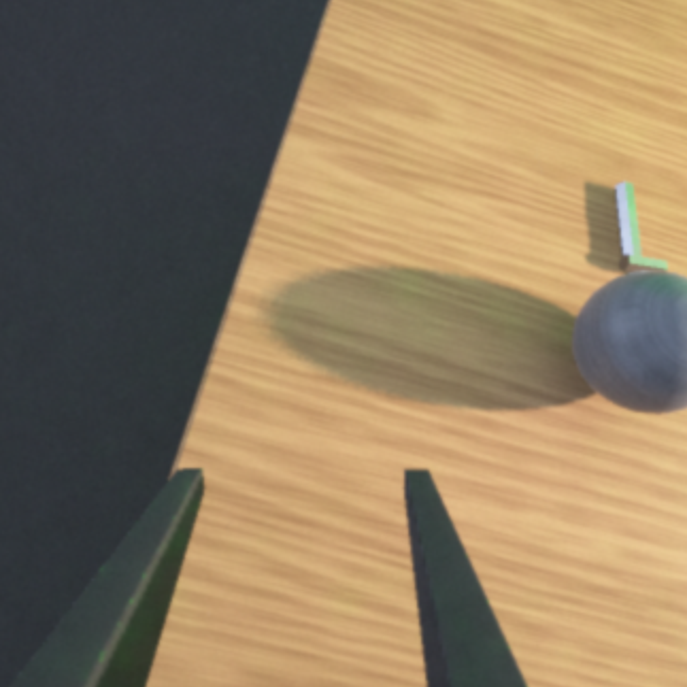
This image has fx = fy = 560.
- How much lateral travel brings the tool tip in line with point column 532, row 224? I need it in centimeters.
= 9.8 right
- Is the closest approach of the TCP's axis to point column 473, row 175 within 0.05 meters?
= No
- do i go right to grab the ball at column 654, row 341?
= Yes
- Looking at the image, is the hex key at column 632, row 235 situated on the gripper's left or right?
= right
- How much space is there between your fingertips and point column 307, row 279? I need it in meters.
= 0.118
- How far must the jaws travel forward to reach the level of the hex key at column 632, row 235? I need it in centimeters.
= 15.4
